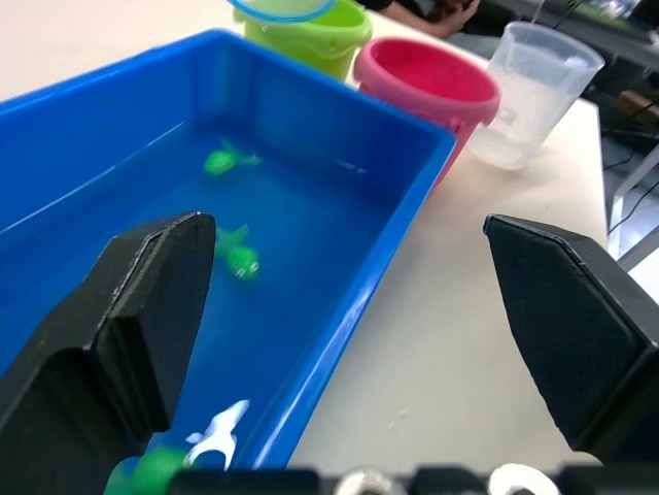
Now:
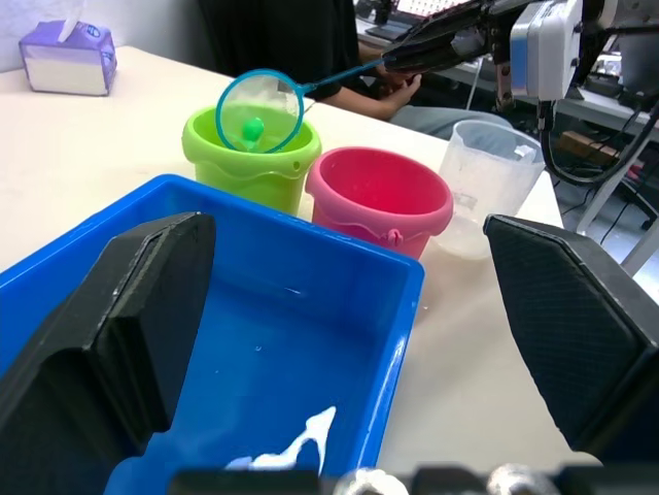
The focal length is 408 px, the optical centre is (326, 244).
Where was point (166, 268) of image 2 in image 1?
on the gripper
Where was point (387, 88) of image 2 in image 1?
[440, 11]
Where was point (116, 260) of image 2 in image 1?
on the gripper
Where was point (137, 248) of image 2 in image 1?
on the gripper
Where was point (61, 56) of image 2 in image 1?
out of view
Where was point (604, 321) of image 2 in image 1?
on the gripper
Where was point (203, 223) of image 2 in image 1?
on the gripper
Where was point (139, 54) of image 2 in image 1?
out of view
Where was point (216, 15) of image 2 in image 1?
out of view
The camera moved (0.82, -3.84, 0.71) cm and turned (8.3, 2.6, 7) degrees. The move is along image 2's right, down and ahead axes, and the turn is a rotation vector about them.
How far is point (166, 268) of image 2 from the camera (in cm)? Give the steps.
Match in image 1: it moves with the camera, so can't triangulate
Depth by eye ≈ 6.7 cm
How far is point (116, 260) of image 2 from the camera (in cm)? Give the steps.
Match in image 1: it moves with the camera, so can't triangulate
Depth by eye ≈ 6.6 cm
